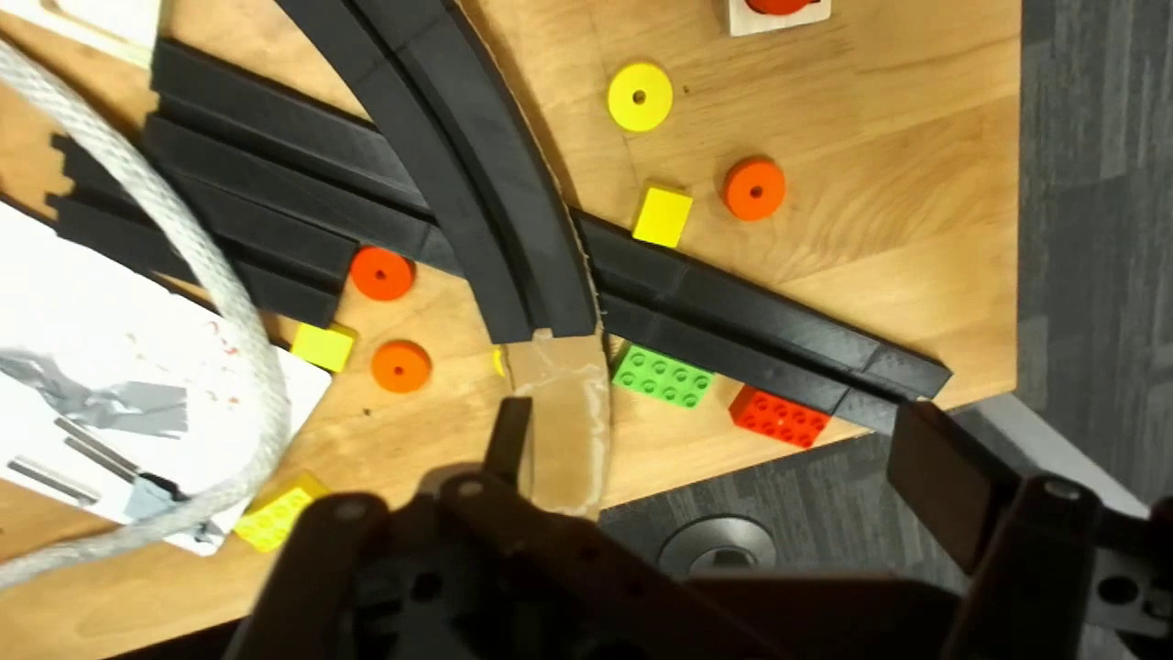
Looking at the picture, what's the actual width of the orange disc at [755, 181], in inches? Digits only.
1.4
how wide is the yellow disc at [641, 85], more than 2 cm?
yes
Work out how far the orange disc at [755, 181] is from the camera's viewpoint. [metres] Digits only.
0.399
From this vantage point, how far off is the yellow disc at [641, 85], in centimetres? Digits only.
36.9
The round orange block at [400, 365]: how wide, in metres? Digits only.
0.039
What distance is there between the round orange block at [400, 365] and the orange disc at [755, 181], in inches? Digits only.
10.0
